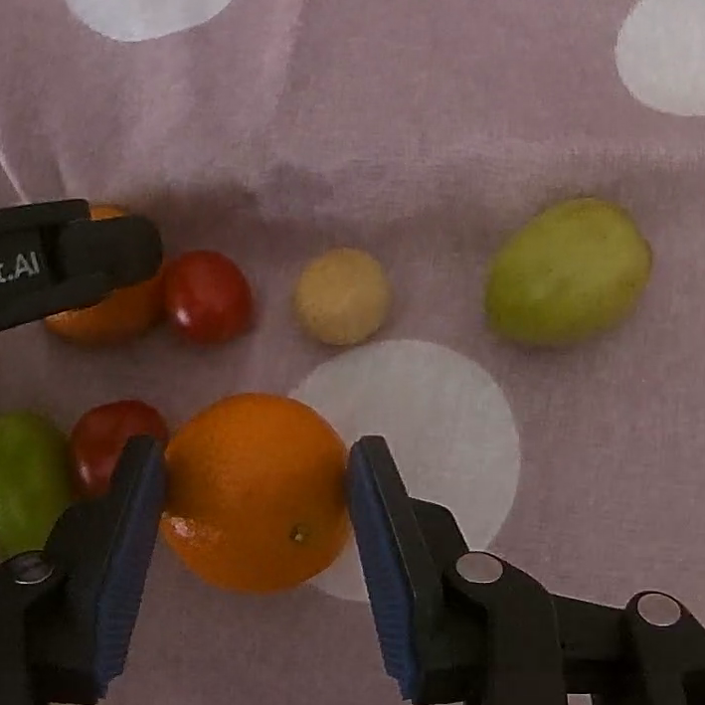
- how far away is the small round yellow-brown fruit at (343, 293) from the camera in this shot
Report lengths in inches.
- Approximately 6.2 inches.
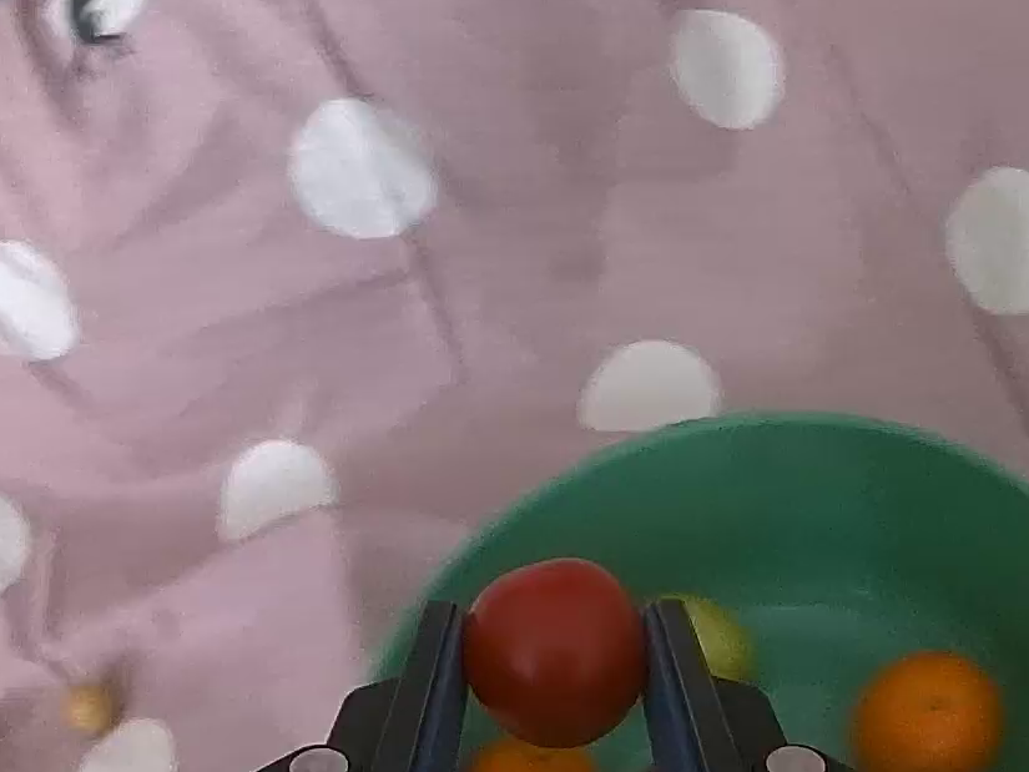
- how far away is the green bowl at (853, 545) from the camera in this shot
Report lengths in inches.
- Approximately 9.3 inches.
